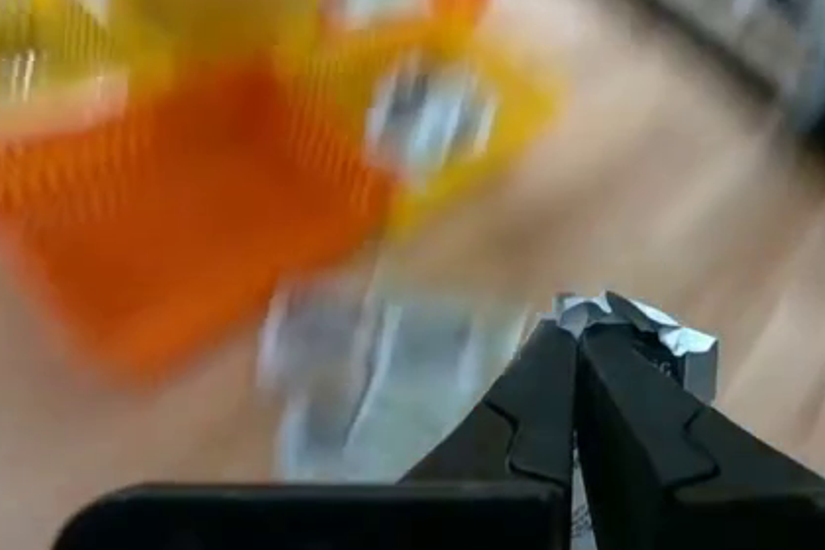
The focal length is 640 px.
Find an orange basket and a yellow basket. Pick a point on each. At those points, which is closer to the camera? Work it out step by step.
Orange basket: pixel (201, 193), depth ≈ 33.3 cm
Yellow basket: pixel (362, 55), depth ≈ 38.7 cm
Compare the depths: 33.3 < 38.7
Answer: orange basket
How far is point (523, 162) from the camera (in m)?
0.452
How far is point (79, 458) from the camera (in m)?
0.243
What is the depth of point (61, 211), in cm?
28.9
